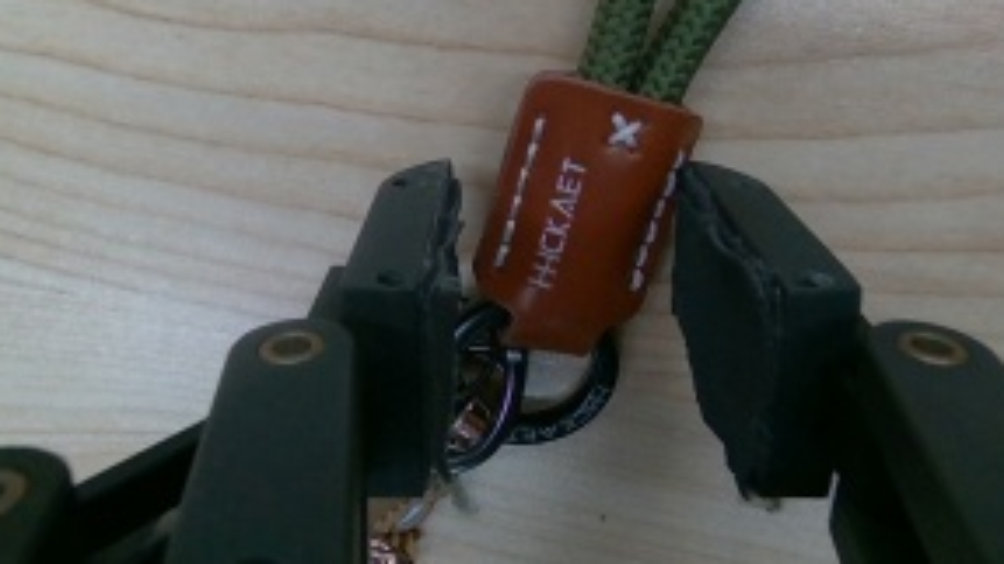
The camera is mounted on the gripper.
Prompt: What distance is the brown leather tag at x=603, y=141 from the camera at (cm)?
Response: Depth: 8.3 centimeters.

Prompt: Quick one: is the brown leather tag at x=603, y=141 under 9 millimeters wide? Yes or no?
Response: No.

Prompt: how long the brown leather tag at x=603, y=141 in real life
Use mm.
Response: It measures roughly 31 millimeters.

